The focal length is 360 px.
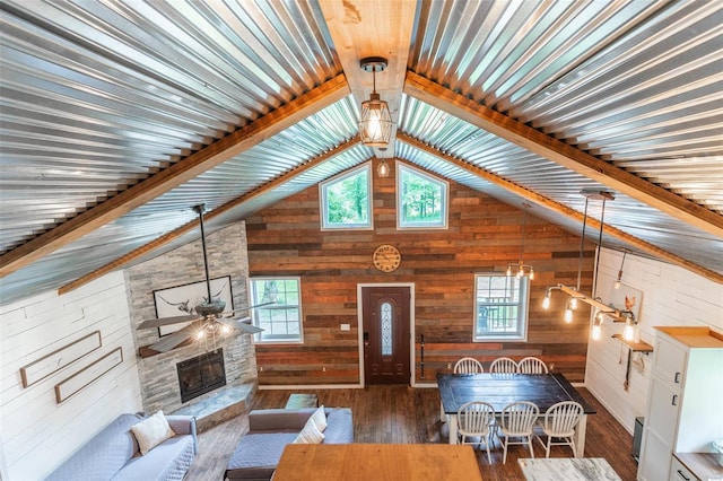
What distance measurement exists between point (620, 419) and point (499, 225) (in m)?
3.53

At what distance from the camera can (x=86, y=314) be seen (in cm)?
455

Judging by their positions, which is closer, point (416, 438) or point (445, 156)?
point (445, 156)

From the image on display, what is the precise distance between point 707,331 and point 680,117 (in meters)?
3.98

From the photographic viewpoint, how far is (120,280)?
5.13 meters

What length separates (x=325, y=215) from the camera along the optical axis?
6477mm

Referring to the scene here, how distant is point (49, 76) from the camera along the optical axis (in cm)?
115

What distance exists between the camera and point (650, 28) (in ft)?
3.56

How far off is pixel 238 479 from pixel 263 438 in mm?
549

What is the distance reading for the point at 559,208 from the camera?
435 centimetres

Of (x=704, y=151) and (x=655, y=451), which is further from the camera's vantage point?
(x=655, y=451)

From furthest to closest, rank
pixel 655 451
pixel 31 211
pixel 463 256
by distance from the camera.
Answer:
1. pixel 463 256
2. pixel 655 451
3. pixel 31 211

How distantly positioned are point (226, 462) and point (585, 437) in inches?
205

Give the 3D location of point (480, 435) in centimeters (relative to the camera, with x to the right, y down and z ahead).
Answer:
(157, 256, 475)

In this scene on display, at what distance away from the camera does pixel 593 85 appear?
1.53 meters

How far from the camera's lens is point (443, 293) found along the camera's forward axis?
6.54m

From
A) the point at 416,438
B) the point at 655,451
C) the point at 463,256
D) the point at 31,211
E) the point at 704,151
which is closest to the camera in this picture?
the point at 704,151

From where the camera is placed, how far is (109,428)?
467 centimetres

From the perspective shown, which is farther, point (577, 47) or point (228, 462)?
point (228, 462)

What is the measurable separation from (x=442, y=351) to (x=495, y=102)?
5418 mm

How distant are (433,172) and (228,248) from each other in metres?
3.80

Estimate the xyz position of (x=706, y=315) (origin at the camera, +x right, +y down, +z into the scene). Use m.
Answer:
(4.03, 0.88, 4.22)

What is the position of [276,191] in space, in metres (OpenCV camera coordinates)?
(-1.20, -0.69, 5.07)
